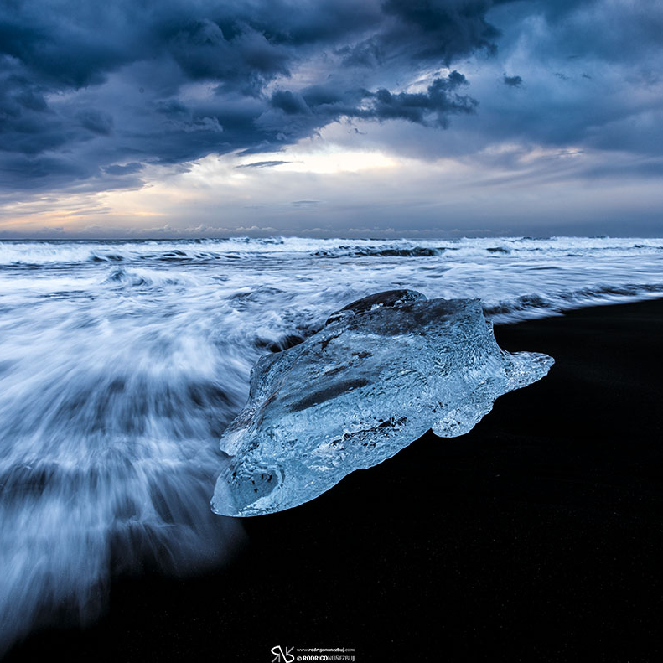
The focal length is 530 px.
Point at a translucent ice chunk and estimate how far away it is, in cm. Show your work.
Pixel: (362, 396)
Opposite edges: (217, 480), (492, 332)
Apparent span = √((492 − 217)² + (480 − 332)²) = 312 px
Actual span ≈ 85.0 cm
Distance from the camera = focal length × actual span ÷ apparent span = 530 × 85.0 ÷ 312 = 144.4 cm
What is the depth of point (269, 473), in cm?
117.9
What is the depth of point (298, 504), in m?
1.167
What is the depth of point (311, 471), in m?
1.213
